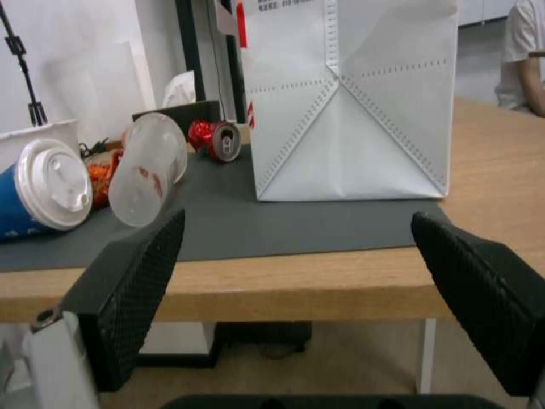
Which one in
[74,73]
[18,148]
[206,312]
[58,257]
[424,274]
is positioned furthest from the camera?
[74,73]

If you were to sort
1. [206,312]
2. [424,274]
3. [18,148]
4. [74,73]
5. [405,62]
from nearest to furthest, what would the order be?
[424,274], [206,312], [405,62], [18,148], [74,73]

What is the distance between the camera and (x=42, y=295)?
0.760ft

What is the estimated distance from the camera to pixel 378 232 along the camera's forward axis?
21.6 cm

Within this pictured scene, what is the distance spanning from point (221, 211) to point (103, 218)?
17.8 cm

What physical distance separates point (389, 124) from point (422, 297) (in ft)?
0.439

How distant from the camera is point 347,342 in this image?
113.9 centimetres

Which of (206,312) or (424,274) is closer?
(424,274)

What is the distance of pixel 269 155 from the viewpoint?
11.84 inches

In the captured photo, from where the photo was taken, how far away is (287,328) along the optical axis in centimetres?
114.6

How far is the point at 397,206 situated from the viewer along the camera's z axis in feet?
0.804

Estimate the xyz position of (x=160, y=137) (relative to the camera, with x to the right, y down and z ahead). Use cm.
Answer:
(-15.3, -6.9, 37.2)

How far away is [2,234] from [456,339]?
1.335 metres

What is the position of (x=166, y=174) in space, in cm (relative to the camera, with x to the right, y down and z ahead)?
(-13.6, -3.1, 35.0)

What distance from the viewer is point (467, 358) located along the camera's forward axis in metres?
1.005

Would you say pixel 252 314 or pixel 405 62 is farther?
pixel 405 62

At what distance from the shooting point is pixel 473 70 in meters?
2.506

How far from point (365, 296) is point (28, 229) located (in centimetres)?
39.3

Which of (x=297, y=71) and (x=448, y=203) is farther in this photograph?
(x=297, y=71)

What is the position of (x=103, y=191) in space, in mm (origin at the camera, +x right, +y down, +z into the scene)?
(-250, -17, 401)

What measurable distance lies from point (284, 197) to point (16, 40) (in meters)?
0.891

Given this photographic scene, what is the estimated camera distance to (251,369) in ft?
3.616

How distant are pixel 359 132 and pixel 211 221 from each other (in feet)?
0.539
